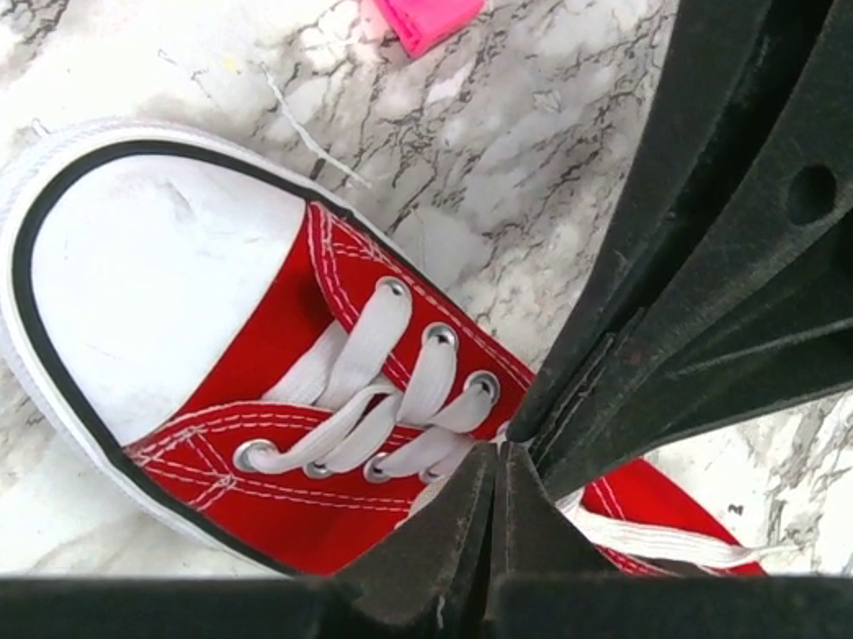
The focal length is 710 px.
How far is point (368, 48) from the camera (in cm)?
20.8
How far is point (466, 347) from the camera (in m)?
0.176
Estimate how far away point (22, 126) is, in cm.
16.5
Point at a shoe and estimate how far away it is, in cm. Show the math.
Position in the image: (270, 379)
Edges: (99, 468), (342, 204)
Apparent size = √((342 - 99)² + (468 - 204)²) = 359 px
True size ≈ 8.0 cm
Depth = focal length · true size / apparent size = 710 · 8.0 / 359 = 15.8 cm
